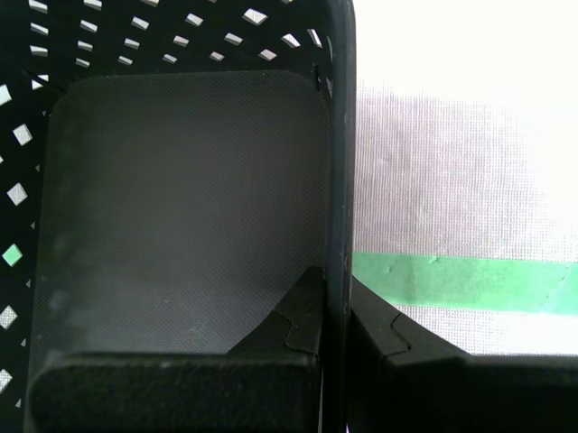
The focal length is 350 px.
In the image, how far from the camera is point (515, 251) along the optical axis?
0.409 feet

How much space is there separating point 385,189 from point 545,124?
0.202 ft

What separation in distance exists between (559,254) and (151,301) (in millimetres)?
154

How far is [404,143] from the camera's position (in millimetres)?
132

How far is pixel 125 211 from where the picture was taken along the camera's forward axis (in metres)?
0.143

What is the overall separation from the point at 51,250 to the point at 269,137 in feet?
0.343

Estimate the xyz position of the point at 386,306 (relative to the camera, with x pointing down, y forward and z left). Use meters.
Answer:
(0.020, 0.077, -0.020)

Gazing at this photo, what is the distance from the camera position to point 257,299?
0.440 ft

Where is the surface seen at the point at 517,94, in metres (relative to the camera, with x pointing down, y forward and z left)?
(-0.046, 0.127, -0.082)

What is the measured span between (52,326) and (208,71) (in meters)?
0.124

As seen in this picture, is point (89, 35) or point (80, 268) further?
point (80, 268)

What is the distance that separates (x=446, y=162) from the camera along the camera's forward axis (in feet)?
0.425

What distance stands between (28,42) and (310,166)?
0.363 feet

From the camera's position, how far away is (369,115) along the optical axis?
0.441ft

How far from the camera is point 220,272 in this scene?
0.136m

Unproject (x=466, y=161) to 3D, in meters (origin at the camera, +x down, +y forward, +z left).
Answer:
(-0.021, 0.129, -0.063)

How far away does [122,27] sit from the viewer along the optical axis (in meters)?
0.118

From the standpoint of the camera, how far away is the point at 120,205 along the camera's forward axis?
143 millimetres

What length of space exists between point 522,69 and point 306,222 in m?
0.098
